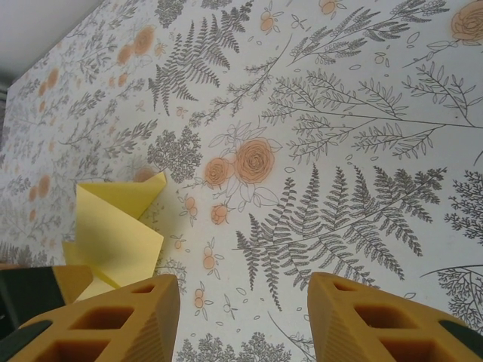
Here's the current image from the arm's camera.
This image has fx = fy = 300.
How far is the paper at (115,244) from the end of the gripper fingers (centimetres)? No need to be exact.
approx. 23 cm
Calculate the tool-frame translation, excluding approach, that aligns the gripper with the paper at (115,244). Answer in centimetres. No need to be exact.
13 cm to the left; 11 cm down
